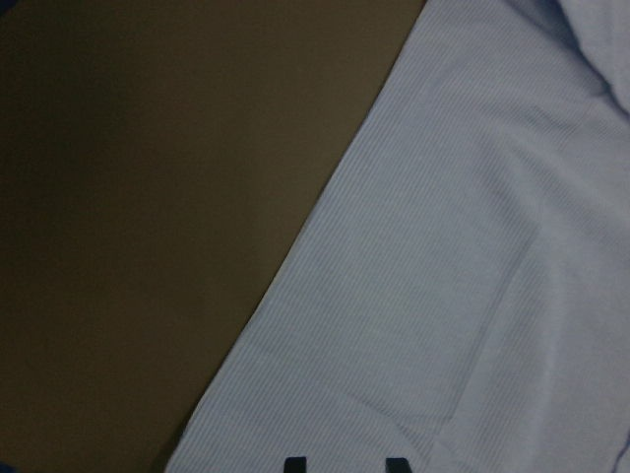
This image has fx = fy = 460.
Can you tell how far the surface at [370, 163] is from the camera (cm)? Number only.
30

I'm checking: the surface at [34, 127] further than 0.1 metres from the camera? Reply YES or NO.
YES

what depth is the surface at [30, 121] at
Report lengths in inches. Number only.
10

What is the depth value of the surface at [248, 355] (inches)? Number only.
11

